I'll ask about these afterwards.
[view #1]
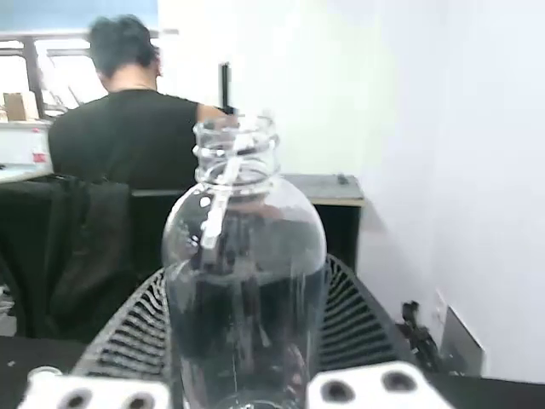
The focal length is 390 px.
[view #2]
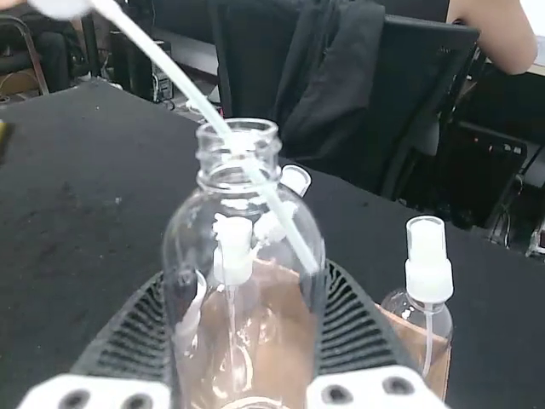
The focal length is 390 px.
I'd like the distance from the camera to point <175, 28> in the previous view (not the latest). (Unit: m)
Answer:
1.81 m
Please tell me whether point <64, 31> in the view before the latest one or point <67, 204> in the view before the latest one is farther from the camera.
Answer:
point <64, 31> in the view before the latest one
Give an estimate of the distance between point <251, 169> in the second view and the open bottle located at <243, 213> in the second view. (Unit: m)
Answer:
0.01 m
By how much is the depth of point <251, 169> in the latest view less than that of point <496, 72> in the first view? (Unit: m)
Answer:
0.80 m
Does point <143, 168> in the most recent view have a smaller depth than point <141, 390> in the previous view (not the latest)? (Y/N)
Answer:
N
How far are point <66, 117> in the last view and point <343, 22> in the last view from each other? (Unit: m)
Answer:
0.41 m
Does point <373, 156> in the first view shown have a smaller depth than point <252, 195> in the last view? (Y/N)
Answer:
N
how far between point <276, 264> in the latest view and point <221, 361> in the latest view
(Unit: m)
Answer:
0.03 m
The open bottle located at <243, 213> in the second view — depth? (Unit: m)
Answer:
0.10 m
